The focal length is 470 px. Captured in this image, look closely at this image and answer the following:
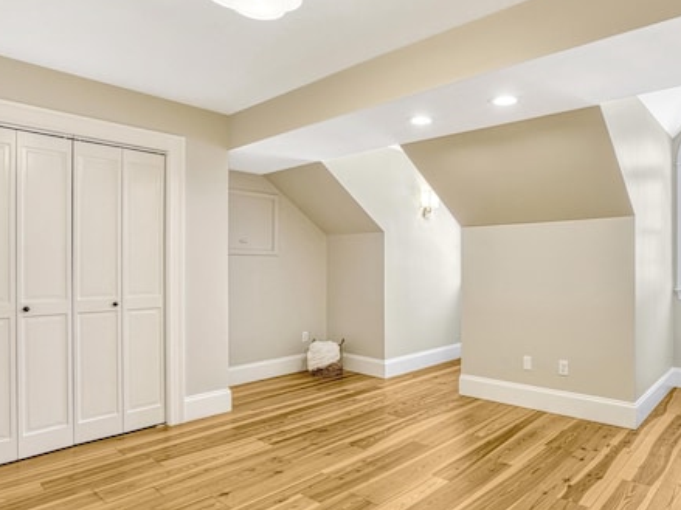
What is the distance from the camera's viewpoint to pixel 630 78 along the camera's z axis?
2.21 metres

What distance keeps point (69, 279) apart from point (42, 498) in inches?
54.0

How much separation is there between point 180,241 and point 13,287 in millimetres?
1083

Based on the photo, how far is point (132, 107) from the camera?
3701 millimetres

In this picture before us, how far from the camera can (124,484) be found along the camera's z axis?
113 inches

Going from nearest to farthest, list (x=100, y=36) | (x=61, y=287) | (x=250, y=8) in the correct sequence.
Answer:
(x=250, y=8)
(x=100, y=36)
(x=61, y=287)

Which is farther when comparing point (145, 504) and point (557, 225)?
point (557, 225)

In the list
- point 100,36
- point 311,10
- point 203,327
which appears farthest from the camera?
point 203,327

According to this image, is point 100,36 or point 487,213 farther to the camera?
point 487,213

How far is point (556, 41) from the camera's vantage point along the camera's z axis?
2.01 metres

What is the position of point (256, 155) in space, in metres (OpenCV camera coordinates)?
(-0.71, -0.87, 4.29)

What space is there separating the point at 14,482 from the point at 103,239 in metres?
1.58

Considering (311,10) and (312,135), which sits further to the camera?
(312,135)

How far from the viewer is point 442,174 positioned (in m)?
4.01

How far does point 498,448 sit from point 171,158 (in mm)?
3260

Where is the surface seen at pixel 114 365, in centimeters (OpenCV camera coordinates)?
(-163, 81, 366)

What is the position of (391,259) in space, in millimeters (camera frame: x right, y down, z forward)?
(599, 54, 5272)

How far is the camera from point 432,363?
571 centimetres

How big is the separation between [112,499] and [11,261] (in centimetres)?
162

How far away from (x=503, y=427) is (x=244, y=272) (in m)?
3.06

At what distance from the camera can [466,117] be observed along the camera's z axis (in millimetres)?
2950

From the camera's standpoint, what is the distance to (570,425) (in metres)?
3.45

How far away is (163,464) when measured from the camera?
3125mm
